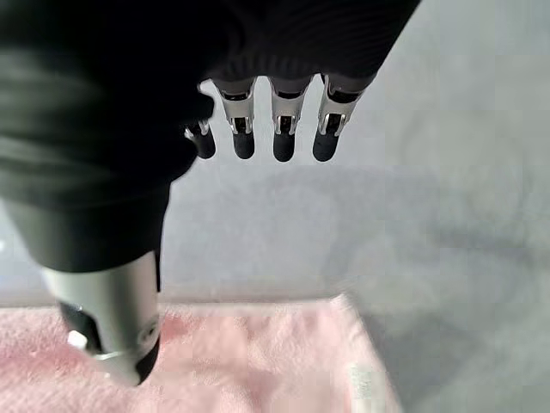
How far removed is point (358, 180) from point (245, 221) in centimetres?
13.8

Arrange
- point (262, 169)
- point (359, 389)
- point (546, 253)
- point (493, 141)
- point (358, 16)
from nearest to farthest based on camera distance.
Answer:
point (358, 16), point (359, 389), point (262, 169), point (493, 141), point (546, 253)

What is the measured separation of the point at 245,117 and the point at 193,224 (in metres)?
0.15

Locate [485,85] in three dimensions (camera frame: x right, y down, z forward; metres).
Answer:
(0.266, -0.160, 0.322)

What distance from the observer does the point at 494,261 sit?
38.7 cm

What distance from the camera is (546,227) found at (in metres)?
0.40

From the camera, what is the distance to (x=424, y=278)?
1.203ft

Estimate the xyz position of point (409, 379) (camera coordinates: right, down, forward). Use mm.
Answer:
(208, 227, 383)

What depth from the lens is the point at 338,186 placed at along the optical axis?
0.997 feet

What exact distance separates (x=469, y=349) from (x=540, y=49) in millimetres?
414

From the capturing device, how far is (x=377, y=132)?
0.30m

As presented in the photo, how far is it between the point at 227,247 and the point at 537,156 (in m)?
0.43

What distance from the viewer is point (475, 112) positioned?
1.067 feet

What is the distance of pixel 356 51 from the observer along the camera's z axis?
0.252 ft

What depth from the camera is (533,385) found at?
0.43 meters

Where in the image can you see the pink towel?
[258,357]

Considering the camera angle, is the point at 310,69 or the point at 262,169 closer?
the point at 310,69

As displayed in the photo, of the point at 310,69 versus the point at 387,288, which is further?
the point at 387,288
